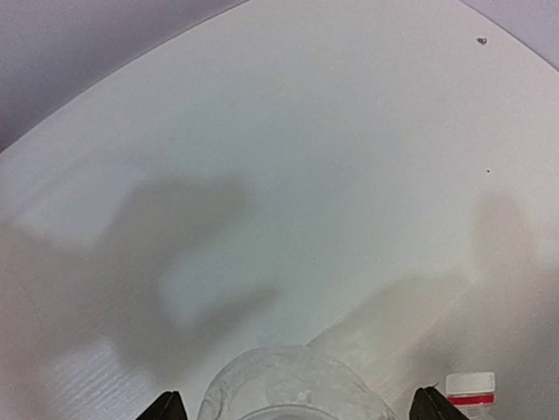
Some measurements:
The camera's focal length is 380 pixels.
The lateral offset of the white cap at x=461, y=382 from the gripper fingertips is 99 millimeters right.
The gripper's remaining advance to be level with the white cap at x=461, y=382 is 74 millimeters.
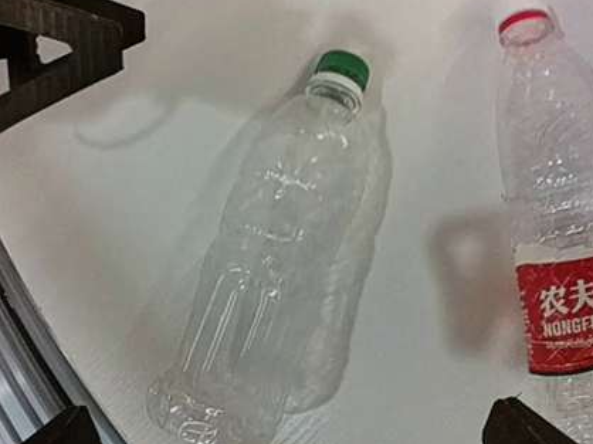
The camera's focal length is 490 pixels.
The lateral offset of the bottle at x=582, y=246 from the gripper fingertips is 122 millimeters right.
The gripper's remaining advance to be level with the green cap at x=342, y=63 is 198 millimeters.
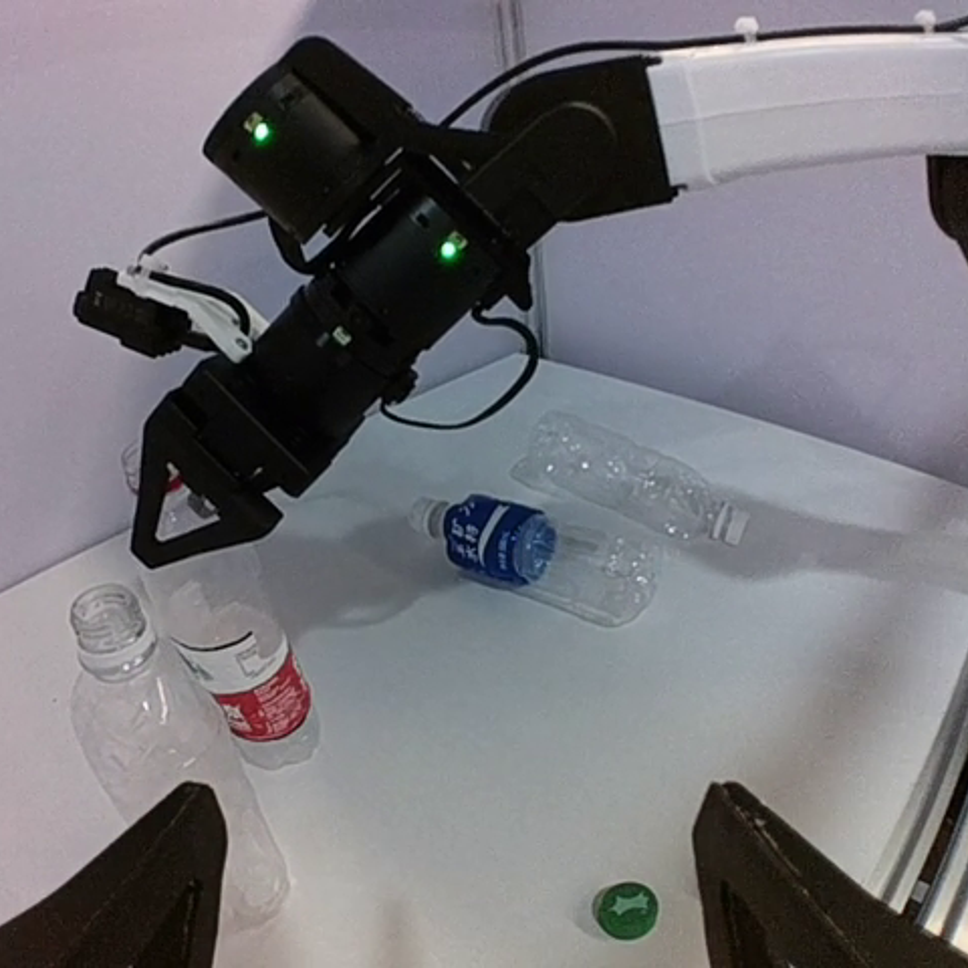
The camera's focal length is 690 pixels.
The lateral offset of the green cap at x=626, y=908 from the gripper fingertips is 83 millimeters right.
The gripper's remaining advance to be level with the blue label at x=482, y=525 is 393 millimeters.
